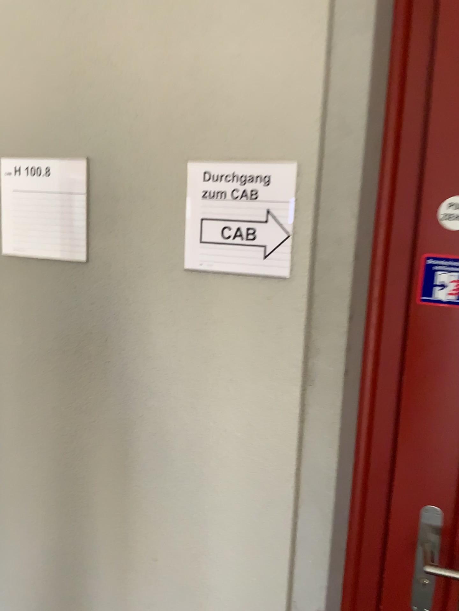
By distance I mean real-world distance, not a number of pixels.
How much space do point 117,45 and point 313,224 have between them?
52cm

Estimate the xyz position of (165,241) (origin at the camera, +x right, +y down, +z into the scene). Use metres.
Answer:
(-0.13, -0.12, 1.02)

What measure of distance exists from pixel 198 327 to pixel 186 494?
1.18ft

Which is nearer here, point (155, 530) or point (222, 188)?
point (222, 188)

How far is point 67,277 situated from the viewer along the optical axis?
110 cm

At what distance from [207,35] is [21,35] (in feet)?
1.36

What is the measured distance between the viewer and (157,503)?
110 cm

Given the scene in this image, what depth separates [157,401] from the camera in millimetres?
1067

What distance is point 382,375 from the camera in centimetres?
100

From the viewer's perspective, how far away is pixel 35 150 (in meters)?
1.09

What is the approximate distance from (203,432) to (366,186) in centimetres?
57

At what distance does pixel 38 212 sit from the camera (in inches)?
43.3

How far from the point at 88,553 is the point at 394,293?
0.89m

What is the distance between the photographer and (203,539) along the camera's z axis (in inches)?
42.4

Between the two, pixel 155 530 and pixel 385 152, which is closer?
pixel 385 152

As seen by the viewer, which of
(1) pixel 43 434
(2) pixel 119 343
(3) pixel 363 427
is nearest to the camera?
(3) pixel 363 427

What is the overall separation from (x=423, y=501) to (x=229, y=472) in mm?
377

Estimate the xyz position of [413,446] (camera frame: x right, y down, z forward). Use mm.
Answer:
(352, 281, 974)

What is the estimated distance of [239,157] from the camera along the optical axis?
95cm

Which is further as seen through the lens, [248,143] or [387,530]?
[387,530]

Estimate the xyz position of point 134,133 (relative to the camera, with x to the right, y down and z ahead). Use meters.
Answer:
(-0.19, -0.33, 1.01)

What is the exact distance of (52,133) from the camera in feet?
3.50

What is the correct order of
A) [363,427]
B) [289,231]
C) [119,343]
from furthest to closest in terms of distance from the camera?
[119,343], [363,427], [289,231]
